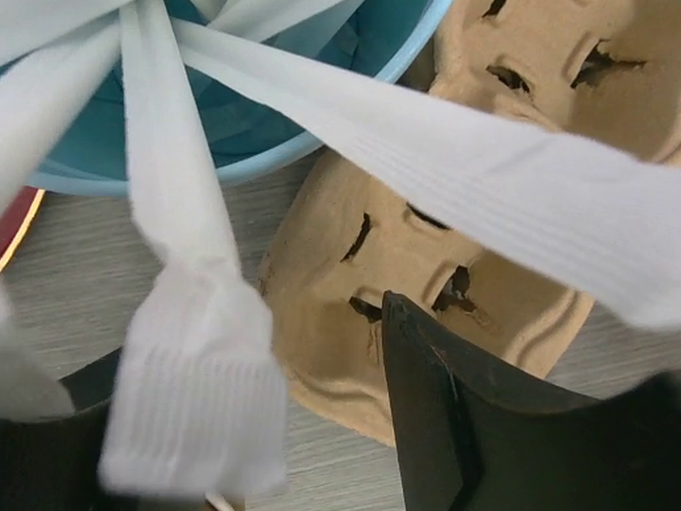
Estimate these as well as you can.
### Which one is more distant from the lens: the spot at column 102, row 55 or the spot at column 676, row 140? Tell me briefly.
The spot at column 676, row 140 is further away.

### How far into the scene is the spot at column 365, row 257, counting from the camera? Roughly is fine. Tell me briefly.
Approximately 22 centimeters.

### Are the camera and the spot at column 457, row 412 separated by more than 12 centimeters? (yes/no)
No

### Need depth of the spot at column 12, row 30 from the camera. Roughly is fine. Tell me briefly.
About 8 centimeters.

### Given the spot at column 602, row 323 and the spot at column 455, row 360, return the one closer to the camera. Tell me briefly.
Going with the spot at column 455, row 360.

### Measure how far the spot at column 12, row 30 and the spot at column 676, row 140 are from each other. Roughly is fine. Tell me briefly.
Just about 19 centimeters.

